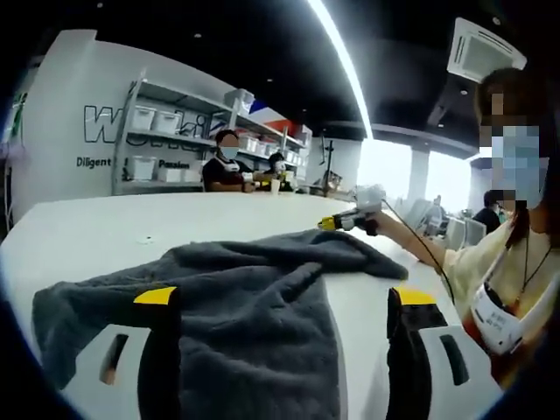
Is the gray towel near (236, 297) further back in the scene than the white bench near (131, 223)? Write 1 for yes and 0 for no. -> 0
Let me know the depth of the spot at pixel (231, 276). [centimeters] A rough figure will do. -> 23 cm
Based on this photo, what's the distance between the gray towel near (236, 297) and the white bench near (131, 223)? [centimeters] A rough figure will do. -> 38 cm
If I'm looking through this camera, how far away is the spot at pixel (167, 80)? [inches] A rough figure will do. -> 71 in
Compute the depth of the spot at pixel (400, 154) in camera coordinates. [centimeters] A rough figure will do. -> 461 cm
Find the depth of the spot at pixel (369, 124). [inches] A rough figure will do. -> 159 in
